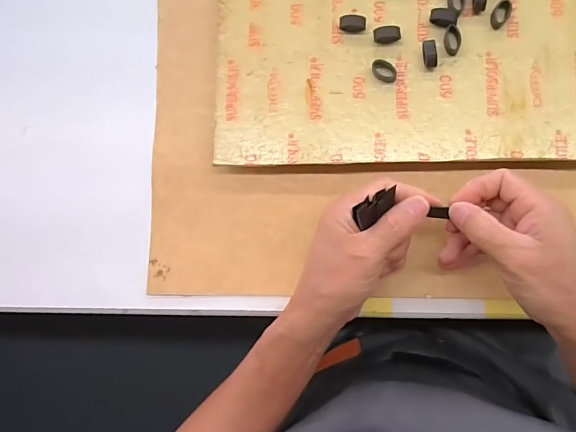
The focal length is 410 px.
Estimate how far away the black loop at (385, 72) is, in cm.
33.9
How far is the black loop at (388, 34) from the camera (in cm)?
34.1
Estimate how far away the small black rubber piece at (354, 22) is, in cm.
34.4
